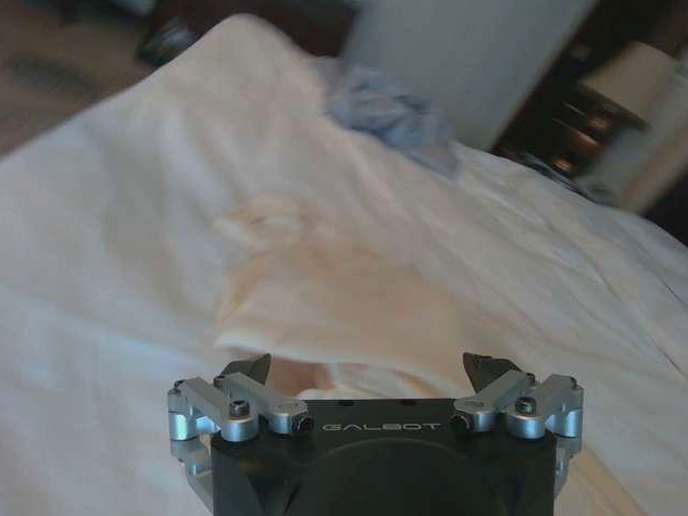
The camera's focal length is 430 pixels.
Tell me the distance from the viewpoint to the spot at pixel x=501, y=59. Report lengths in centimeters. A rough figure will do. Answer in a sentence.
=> The spot at pixel x=501, y=59 lies at roughly 335 cm from the camera.
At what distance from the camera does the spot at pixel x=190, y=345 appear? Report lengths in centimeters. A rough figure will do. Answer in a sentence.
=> The estimated depth of the spot at pixel x=190, y=345 from the camera is 32 cm.
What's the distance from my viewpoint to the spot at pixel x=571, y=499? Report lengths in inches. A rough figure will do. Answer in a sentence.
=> The range from the camera to the spot at pixel x=571, y=499 is 14 in.
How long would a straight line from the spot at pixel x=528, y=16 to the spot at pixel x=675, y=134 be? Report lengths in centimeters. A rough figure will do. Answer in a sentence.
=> The real-world distance between the spot at pixel x=528, y=16 and the spot at pixel x=675, y=134 is approximately 160 cm.
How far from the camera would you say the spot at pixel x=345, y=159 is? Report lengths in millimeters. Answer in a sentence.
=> The camera sees the spot at pixel x=345, y=159 at a depth of 832 mm.
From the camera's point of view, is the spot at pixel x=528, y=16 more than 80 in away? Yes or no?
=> yes
